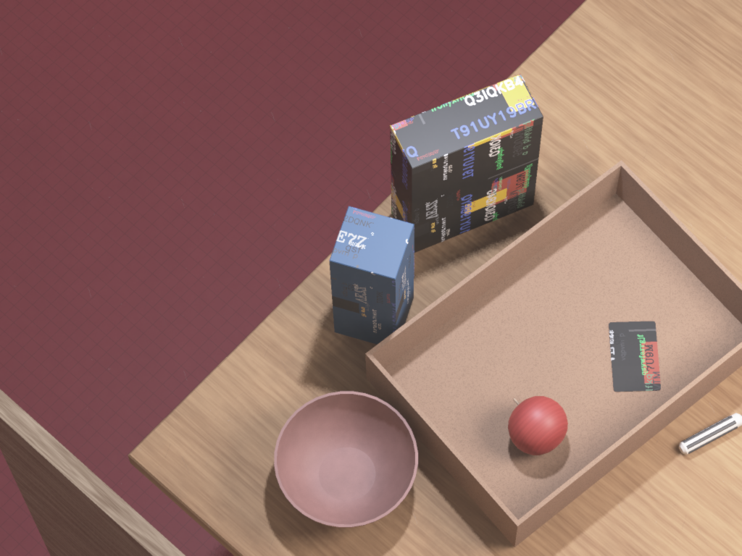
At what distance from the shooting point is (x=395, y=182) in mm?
2625

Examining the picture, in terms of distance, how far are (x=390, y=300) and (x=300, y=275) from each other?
0.860 meters

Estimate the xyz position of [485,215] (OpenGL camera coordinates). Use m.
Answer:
(0.133, 0.073, -2.696)

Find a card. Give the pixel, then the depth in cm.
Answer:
(634, 356), 264.4 cm

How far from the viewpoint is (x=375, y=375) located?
259.6cm

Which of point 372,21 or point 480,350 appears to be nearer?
point 480,350

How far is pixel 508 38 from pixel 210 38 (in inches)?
17.95

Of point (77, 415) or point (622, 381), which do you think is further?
point (77, 415)

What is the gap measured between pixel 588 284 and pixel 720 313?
155 mm

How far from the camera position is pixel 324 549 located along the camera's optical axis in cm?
255.9

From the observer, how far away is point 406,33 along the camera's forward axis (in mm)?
3544

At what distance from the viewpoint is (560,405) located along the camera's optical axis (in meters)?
2.622

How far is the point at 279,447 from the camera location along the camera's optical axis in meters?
2.553

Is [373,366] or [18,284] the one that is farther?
[18,284]

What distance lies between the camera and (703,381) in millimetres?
2569

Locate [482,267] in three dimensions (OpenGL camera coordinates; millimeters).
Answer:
(126, 12, -2615)

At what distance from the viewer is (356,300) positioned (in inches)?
100.77

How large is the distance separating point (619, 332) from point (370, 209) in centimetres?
83.4
